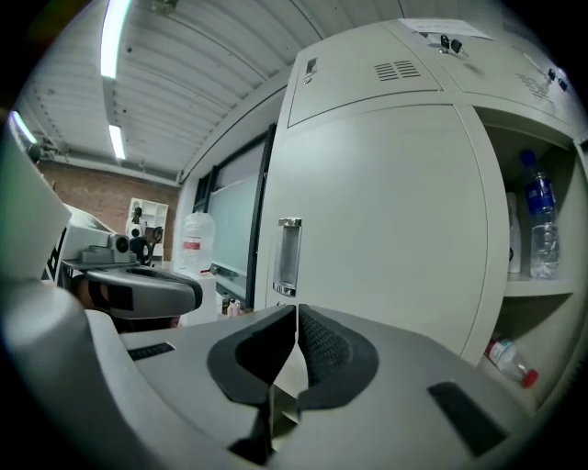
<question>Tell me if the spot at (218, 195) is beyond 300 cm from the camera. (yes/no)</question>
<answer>No</answer>
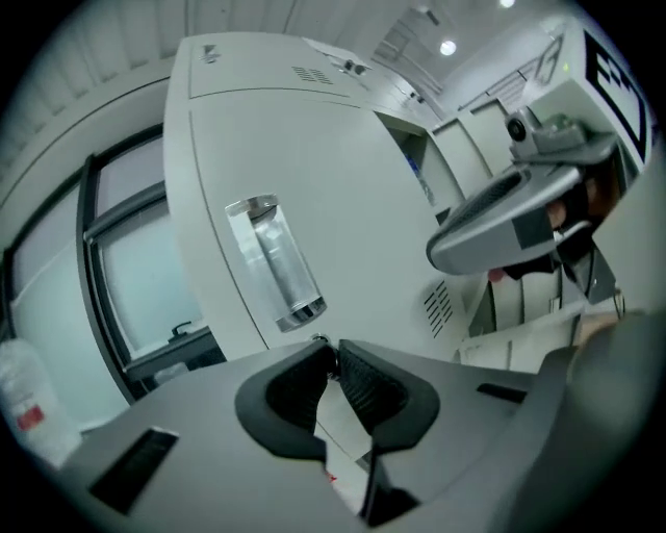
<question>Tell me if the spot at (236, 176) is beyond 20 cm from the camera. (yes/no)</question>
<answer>No</answer>
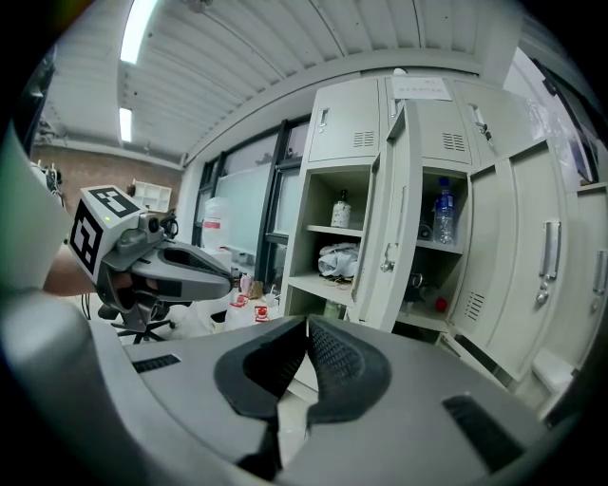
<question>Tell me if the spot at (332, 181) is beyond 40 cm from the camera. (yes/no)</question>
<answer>Yes</answer>
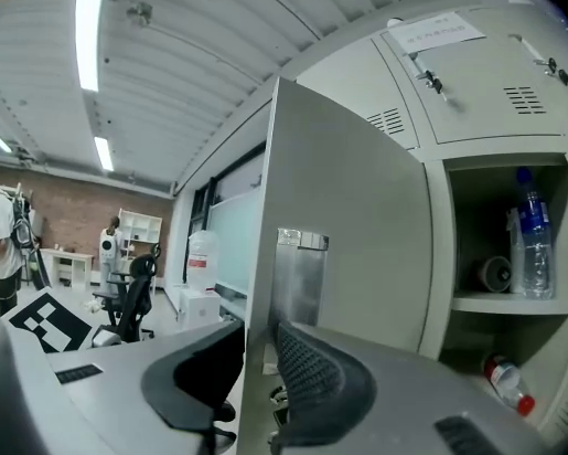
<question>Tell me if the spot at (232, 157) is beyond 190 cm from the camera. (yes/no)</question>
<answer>Yes</answer>
